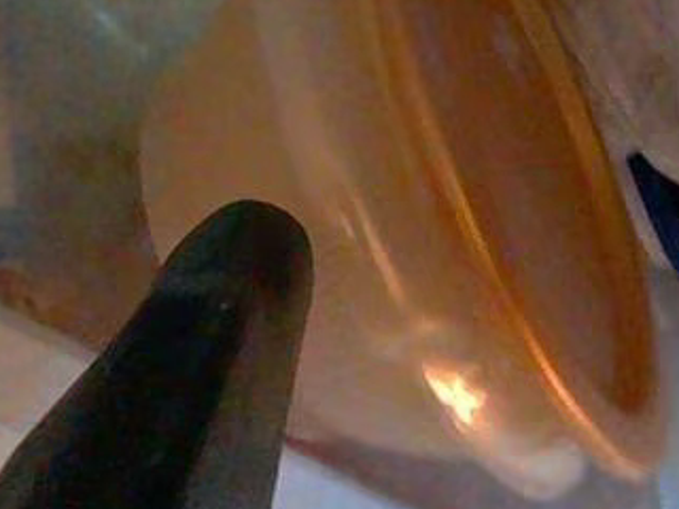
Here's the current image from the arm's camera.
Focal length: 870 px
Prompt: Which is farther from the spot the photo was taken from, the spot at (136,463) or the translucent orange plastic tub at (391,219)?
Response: the translucent orange plastic tub at (391,219)

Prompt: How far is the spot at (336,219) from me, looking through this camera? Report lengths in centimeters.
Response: roughly 13.9 cm

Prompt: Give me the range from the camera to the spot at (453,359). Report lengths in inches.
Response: roughly 5.7 in

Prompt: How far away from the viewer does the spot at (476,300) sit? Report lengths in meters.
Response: roughly 0.141 m

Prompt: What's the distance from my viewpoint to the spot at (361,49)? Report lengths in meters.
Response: roughly 0.132 m

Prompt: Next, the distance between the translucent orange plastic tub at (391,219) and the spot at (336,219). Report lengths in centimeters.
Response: roughly 0.9 cm

